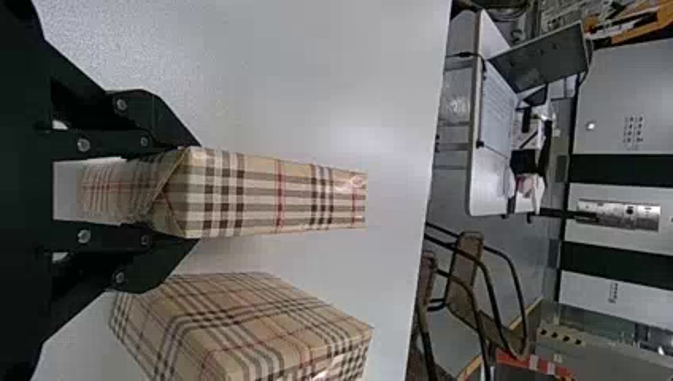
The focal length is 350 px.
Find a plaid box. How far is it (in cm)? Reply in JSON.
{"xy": [275, 194], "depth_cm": 14.1}
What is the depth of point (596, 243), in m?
8.20
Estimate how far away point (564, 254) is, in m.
8.59
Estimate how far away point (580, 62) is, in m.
1.03
